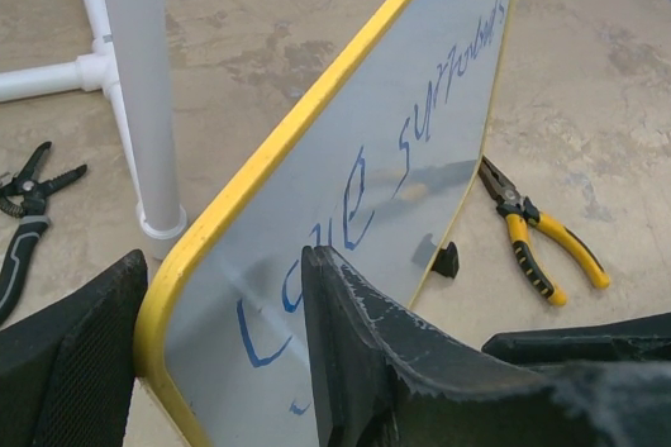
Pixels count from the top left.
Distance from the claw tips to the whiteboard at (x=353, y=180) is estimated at 7.9 cm.
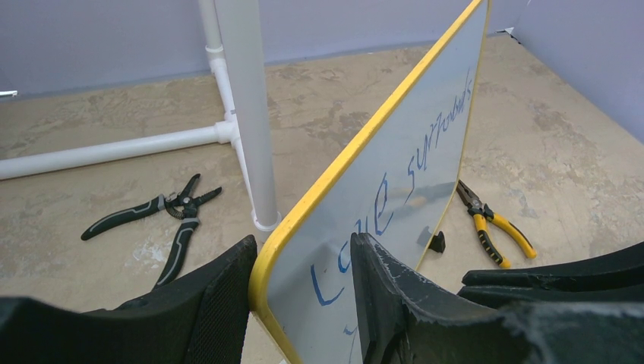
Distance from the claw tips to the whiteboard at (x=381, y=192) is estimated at 7.7 cm.
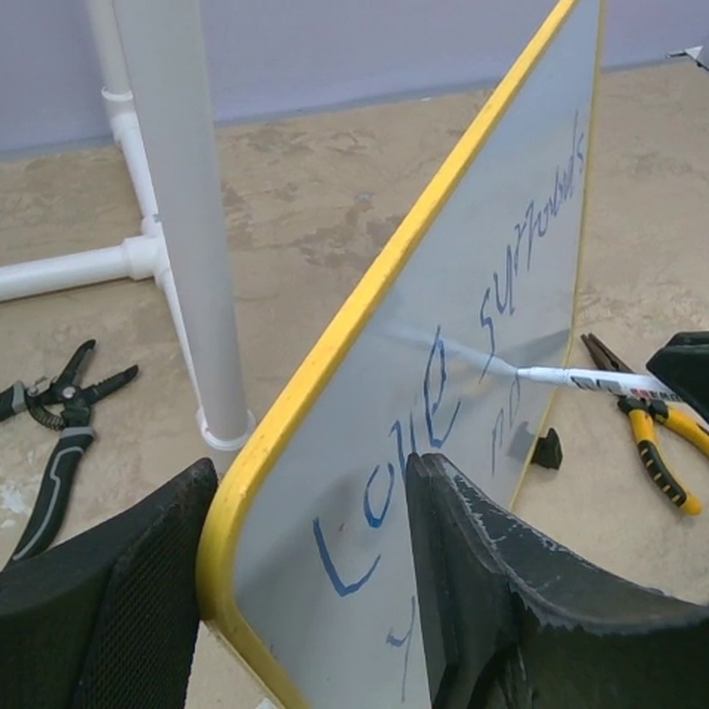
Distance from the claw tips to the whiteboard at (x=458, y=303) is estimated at 9.5 cm.
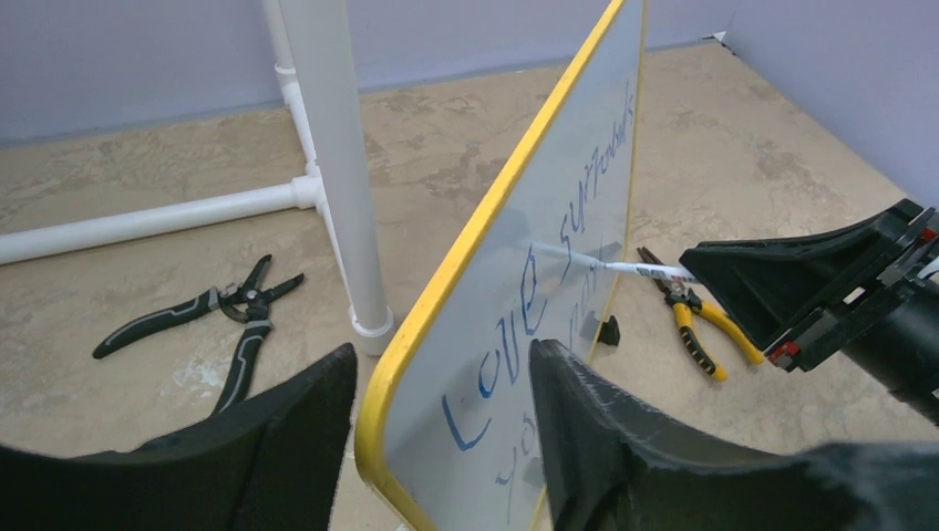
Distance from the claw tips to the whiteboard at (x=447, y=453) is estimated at 4.0 cm.
